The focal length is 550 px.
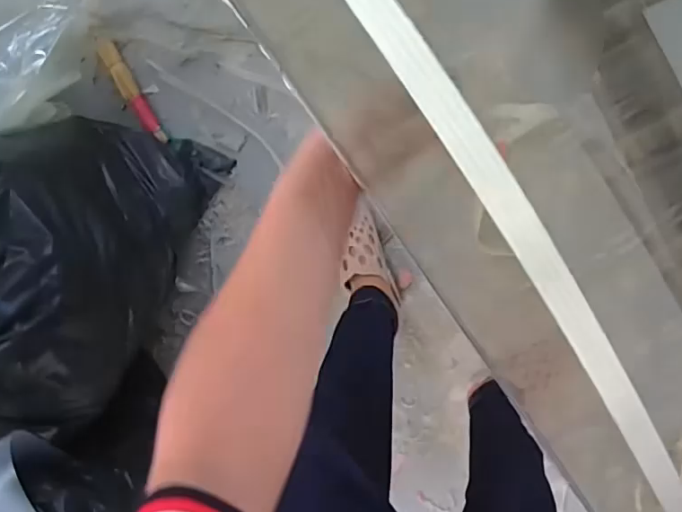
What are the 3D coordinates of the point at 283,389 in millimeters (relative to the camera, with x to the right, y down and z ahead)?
(-37, 81, 335)

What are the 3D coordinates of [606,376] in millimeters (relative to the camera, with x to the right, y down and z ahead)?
(182, 81, 343)

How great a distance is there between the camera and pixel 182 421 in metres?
0.303

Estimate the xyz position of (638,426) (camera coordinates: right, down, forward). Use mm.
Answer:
(216, 122, 348)

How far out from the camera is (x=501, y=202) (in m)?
0.331

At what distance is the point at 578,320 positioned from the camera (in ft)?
1.107

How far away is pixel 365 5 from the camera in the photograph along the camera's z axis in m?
0.315

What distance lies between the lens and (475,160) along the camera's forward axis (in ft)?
1.074

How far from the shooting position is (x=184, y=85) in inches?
44.25

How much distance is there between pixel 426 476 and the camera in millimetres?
1256

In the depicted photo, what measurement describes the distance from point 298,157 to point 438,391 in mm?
907

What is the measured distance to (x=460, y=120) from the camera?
322 millimetres

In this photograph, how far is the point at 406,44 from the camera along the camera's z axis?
317mm
